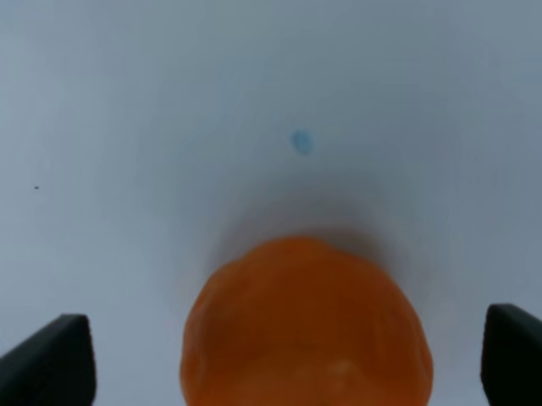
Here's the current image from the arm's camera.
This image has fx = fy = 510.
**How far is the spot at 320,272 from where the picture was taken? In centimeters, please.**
16.8

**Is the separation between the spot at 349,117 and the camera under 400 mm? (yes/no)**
Yes.

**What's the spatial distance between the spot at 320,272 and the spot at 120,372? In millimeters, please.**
96

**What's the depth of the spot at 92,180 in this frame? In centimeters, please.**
18.0

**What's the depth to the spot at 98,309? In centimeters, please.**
19.7

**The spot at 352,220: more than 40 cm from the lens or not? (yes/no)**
No.

